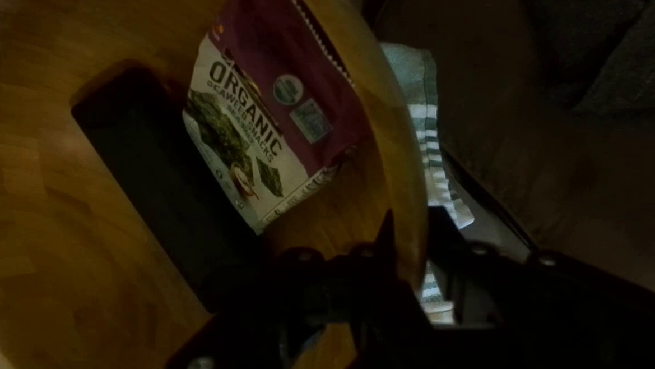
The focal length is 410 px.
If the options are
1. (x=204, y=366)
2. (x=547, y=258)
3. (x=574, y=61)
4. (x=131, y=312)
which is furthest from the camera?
(x=574, y=61)

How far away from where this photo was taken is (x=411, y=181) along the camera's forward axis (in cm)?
12.5

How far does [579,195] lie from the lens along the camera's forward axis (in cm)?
49.8

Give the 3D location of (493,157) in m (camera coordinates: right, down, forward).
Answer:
(0.214, -0.034, 0.523)

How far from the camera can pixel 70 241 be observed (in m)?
0.248

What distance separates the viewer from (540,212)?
20.66 inches

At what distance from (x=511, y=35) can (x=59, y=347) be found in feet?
1.656

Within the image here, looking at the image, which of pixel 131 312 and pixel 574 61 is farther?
pixel 574 61

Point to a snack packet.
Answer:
(260, 107)

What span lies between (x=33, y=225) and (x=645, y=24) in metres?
0.526

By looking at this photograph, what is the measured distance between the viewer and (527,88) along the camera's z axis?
0.475 meters

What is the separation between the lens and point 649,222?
1.588 feet

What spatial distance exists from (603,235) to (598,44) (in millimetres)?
240

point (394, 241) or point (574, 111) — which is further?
point (574, 111)

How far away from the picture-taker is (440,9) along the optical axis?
497 millimetres

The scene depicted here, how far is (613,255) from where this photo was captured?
511 millimetres

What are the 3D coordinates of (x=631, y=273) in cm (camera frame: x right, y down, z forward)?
(38.9, 11.4, 51.4)

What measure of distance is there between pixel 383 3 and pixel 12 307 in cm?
48.9
